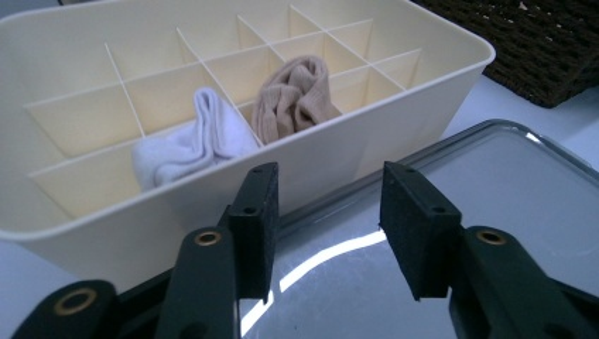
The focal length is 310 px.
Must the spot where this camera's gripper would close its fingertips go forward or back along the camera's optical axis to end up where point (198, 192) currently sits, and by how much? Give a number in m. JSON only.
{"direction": "forward", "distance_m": 0.020}

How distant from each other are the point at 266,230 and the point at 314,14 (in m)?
0.30

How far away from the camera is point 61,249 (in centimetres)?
11.6

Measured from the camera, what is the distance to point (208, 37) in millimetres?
282

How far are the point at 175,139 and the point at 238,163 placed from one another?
38 mm

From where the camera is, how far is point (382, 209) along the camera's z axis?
4.26 inches

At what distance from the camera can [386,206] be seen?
0.331 ft

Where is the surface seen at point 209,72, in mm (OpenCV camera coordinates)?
(-66, -70, 222)

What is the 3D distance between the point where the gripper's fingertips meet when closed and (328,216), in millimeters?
94

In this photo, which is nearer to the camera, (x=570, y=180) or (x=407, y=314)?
(x=407, y=314)

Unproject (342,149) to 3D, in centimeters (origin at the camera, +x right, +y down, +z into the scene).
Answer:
(2.4, -1.2, 17.6)

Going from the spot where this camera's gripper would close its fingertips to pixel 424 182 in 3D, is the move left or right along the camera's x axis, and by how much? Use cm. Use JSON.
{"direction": "right", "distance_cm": 2.6}

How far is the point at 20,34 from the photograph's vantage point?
0.681 ft

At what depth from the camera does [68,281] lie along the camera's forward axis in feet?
0.56

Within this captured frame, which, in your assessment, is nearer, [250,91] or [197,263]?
[197,263]

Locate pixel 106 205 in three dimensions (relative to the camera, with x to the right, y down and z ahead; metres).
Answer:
(-0.120, 0.022, 0.190)

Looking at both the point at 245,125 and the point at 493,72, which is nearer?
the point at 245,125

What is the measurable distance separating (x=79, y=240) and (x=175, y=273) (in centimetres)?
8.3

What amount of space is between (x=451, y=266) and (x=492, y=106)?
27.8 centimetres

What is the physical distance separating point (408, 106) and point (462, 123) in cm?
12.3

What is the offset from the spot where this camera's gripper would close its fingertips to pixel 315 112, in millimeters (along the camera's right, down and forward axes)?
(-1, -38, 47)

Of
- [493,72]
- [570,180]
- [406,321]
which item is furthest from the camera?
[493,72]

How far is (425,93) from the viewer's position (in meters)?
0.18

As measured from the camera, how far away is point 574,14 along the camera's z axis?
25.1 cm

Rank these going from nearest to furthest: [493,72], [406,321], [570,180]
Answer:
1. [406,321]
2. [570,180]
3. [493,72]

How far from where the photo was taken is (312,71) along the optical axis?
6.88 inches

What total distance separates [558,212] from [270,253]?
0.759ft
